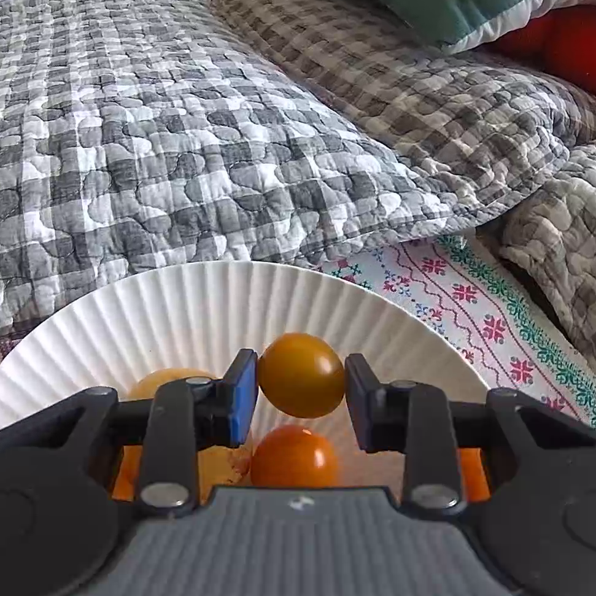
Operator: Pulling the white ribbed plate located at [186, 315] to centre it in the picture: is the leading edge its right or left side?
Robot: right
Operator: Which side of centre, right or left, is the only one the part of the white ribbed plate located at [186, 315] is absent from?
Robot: right
